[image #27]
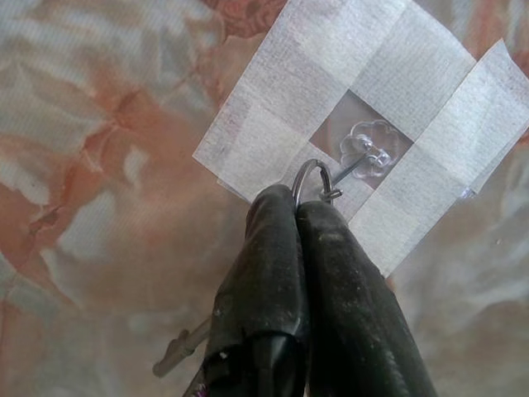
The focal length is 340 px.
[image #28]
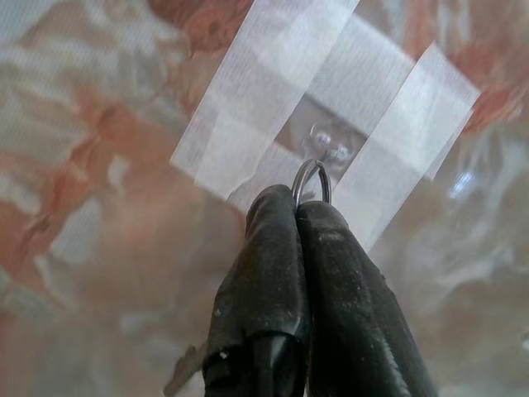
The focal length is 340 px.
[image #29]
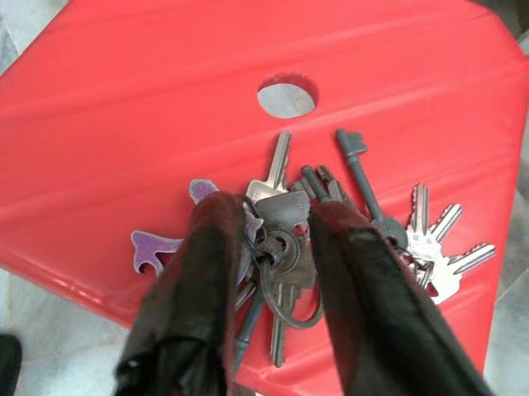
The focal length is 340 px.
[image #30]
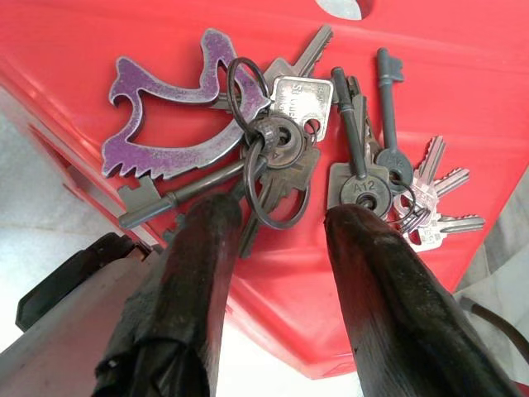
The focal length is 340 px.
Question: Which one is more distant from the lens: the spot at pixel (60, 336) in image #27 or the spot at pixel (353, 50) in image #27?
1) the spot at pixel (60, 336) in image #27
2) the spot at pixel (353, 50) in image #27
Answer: 1

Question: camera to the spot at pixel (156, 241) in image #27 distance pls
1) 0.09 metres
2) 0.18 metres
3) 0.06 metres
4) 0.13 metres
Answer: 4

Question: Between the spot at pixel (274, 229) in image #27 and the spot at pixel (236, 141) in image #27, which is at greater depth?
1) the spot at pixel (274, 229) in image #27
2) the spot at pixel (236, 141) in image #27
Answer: 2

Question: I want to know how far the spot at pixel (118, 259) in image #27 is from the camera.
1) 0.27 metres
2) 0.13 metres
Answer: 2

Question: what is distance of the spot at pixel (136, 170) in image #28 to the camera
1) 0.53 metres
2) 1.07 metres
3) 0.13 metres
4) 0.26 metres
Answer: 3

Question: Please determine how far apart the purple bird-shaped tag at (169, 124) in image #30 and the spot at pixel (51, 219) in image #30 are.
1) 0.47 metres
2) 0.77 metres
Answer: 1

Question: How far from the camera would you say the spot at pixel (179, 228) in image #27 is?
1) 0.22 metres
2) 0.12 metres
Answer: 2

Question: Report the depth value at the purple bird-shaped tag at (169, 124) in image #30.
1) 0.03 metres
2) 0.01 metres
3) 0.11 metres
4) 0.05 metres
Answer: 3

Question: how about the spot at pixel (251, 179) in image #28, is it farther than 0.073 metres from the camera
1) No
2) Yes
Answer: 2

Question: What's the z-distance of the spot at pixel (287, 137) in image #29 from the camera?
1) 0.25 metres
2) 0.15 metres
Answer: 2

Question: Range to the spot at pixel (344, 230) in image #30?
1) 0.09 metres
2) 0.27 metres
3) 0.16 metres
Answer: 1

